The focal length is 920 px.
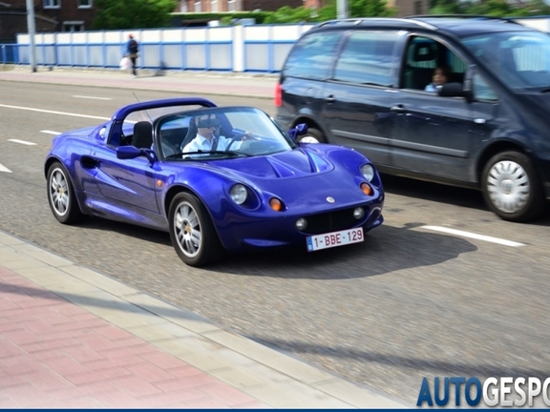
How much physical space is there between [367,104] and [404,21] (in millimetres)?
987

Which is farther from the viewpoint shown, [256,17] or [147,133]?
[256,17]

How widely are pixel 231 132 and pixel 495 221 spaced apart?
2.67m

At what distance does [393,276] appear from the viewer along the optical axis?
7024mm

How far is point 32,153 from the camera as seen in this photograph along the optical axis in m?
15.1

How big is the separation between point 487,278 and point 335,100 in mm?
4058

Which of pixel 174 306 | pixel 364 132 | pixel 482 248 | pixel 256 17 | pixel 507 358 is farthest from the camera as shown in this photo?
pixel 256 17

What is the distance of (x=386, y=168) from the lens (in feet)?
32.8

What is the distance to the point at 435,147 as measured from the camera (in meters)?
9.31

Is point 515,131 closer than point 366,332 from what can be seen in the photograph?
No

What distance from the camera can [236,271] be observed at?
739 cm

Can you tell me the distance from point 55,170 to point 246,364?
16.4 feet

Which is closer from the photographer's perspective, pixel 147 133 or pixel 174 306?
pixel 174 306

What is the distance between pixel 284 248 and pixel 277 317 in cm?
119

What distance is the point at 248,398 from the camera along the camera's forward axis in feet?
14.8

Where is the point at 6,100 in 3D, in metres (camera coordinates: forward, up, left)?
(28.07, 3.22, 8.20)

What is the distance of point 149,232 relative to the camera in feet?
29.5

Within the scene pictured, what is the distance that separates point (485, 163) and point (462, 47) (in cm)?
126

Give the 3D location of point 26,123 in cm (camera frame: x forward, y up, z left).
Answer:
(2019, 181, 546)

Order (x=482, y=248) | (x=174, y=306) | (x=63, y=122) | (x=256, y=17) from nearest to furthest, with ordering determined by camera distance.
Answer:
1. (x=174, y=306)
2. (x=482, y=248)
3. (x=63, y=122)
4. (x=256, y=17)

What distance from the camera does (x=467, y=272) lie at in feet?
23.1

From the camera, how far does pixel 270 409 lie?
435 centimetres

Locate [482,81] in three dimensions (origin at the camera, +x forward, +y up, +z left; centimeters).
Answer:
(898, 121, -202)
